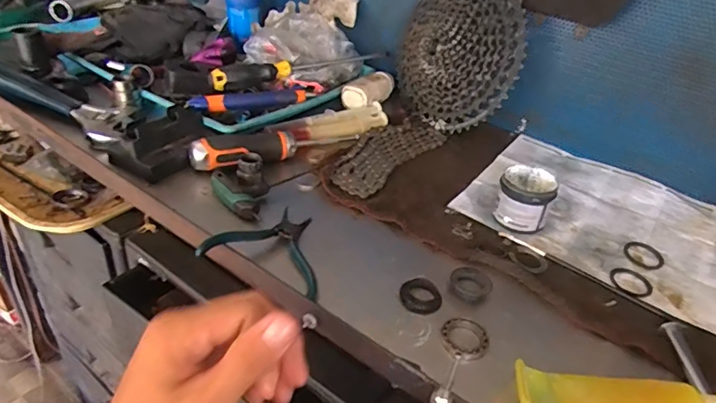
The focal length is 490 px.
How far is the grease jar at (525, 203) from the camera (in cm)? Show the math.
Opposite edges: (532, 166), (519, 232)
Actual span ≈ 6.8 cm
Span in pixels = √((532 - 519)² + (232 - 166)²) = 67 px
Depth = focal length × actual span / span in pixels = 490 × 6.8 / 67 = 49.7 cm
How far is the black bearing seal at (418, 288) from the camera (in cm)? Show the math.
Opposite edges: (399, 296), (441, 296)
Actual span ≈ 3.5 cm
Span in pixels = 441 - 399 = 42 px
Depth = focal length × actual span / span in pixels = 490 × 3.5 / 42 = 40.8 cm
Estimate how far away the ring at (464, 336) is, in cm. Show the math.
Opposite edges: (441, 339), (489, 339)
Actual span ≈ 3.7 cm
Span in pixels = 489 - 441 = 48 px
Depth = focal length × actual span / span in pixels = 490 × 3.7 / 48 = 37.8 cm
